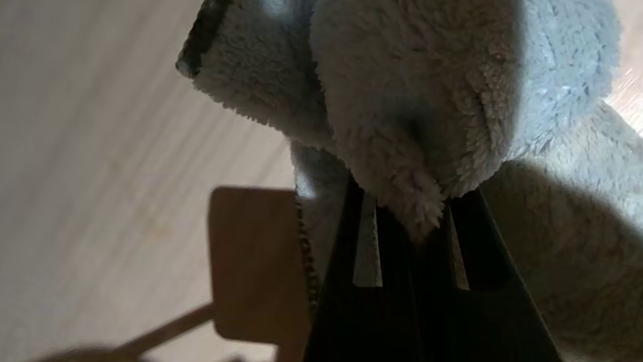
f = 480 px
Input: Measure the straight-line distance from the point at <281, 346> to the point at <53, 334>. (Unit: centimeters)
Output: 8.9
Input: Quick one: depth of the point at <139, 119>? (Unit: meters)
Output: 0.172
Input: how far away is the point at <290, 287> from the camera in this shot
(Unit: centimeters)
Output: 16.7
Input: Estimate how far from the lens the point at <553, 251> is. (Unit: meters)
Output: 0.135
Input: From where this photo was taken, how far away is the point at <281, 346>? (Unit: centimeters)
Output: 17.2
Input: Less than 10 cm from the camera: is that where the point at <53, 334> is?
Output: No.
